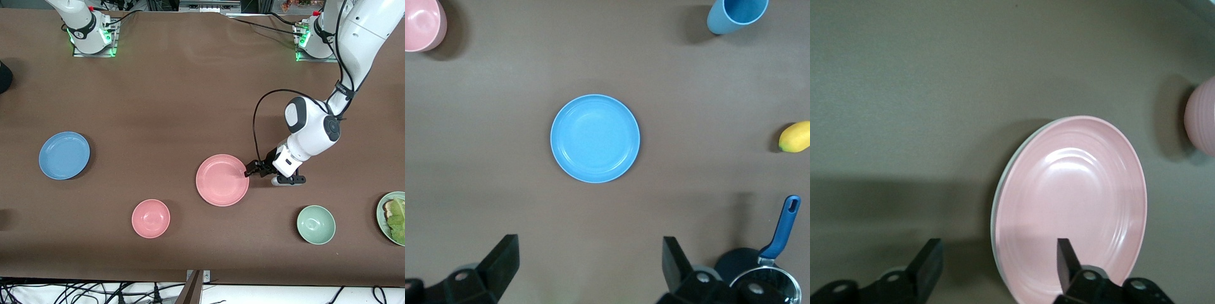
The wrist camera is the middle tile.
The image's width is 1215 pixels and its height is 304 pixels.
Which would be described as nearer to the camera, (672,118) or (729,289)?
(729,289)

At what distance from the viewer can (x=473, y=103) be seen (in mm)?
555

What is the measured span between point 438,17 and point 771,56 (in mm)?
722

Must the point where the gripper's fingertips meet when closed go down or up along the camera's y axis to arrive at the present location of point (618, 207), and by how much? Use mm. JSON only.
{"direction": "down", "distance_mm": 73}

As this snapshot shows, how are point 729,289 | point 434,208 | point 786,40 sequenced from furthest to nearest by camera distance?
point 434,208 > point 786,40 > point 729,289

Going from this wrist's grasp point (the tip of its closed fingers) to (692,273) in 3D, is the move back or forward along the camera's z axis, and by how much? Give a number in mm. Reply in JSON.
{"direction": "back", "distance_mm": 55}

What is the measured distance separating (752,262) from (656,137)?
362mm

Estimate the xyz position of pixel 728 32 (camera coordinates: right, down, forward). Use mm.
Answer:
(245, -247, 498)

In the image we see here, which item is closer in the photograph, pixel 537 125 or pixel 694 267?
pixel 537 125

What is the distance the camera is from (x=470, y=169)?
0.583 metres

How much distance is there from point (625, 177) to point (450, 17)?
0.522 meters

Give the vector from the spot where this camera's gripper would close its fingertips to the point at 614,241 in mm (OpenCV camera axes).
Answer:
(25, 163, 452)

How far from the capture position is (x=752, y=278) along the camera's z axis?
55.7cm

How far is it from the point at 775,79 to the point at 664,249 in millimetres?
574

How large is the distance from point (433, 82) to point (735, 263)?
0.813m

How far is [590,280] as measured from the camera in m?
0.636

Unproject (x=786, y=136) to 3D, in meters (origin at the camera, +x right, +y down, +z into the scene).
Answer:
(0.395, -0.038, 0.538)

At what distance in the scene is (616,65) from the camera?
54.0 centimetres

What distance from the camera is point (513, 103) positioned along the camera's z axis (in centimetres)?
55.5

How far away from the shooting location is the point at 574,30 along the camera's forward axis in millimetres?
527

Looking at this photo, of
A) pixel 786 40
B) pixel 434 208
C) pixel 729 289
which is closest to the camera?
pixel 729 289

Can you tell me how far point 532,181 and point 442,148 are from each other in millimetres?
226

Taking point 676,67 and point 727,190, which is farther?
point 727,190

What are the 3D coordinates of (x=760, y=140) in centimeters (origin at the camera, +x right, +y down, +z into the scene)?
(35.5, -3.0, 56.9)

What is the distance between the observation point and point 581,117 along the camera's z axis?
554 millimetres

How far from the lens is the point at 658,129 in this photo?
56.5cm

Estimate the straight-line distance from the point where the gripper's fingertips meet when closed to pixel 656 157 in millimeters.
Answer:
434
